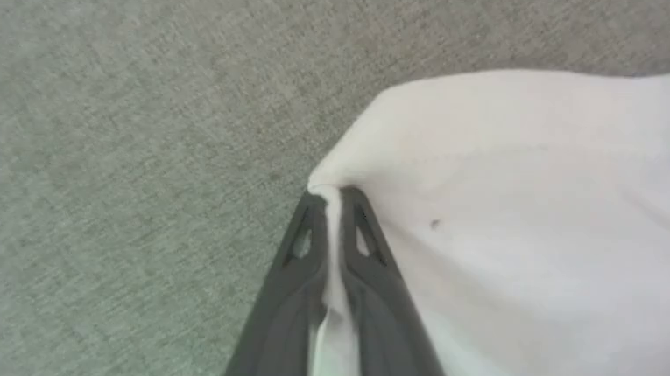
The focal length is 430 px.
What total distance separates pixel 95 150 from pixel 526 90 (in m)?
0.10

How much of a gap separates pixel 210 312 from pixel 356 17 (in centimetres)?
7.9

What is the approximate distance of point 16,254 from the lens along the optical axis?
0.11 metres

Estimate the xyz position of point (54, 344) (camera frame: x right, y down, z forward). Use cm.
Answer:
(-6.9, 3.8, 11.2)

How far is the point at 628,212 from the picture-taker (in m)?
0.10

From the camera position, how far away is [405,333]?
0.07 meters

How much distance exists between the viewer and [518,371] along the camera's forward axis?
0.339 ft

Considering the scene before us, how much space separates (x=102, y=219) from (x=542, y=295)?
0.10 meters

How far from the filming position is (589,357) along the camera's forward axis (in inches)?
4.04

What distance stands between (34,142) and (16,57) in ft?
0.07

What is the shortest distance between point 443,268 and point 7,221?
0.10 meters

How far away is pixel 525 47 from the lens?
0.322 feet

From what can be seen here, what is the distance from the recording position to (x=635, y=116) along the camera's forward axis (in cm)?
9.7

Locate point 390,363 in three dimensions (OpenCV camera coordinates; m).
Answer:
(0.008, 0.024, 0.064)

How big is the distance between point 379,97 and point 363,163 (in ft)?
0.05

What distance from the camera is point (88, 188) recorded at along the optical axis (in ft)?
0.35

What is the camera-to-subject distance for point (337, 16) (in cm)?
9.9

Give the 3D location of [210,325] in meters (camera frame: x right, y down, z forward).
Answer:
(-0.030, 0.033, 0.110)
